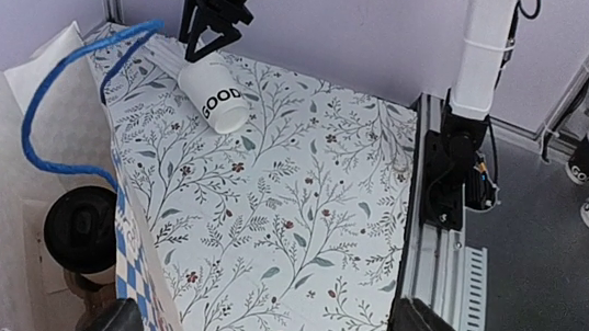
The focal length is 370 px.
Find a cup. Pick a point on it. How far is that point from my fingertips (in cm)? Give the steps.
Where the fingertips would meet: at (267, 320), depth ≈ 9.4 cm
Cup: at (205, 81), depth ≈ 55.7 cm
Ahead = object depth - fingertip depth = 55.7 - 9.4 = 46.3 cm
Right of the fingertips ≈ -9.2 cm
Down from the fingertips ≈ -12.8 cm
Straight-line distance = sqrt(ahead^2 + right^2 + down^2) = sqrt(46.3^2 + (-9.2)^2 + (-12.8)^2) = 48.9 cm
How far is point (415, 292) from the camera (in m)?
0.422
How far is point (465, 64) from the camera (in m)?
0.404
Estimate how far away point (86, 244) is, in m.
0.294
